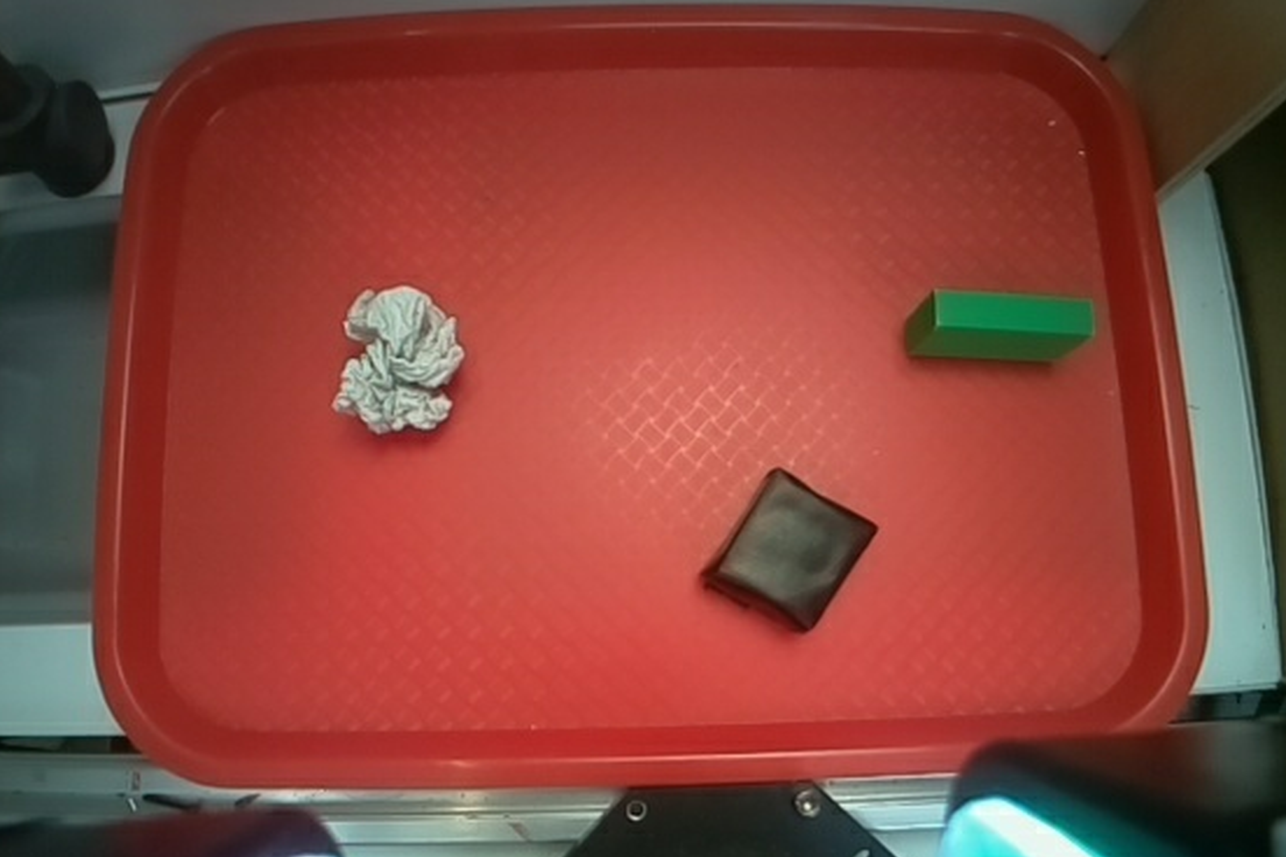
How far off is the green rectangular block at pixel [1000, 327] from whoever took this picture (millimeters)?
The green rectangular block at pixel [1000, 327] lies at roughly 285 mm from the camera.
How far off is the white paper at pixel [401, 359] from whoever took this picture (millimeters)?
The white paper at pixel [401, 359] lies at roughly 270 mm from the camera.
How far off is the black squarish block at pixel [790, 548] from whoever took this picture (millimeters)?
The black squarish block at pixel [790, 548] lies at roughly 274 mm from the camera.
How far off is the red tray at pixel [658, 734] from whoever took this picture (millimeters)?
The red tray at pixel [658, 734] lies at roughly 281 mm from the camera.
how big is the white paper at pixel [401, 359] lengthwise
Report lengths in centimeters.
The real-world length of the white paper at pixel [401, 359] comes to approximately 5.1 cm.
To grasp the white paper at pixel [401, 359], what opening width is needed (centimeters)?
The estimated width of the white paper at pixel [401, 359] is 3.5 cm.
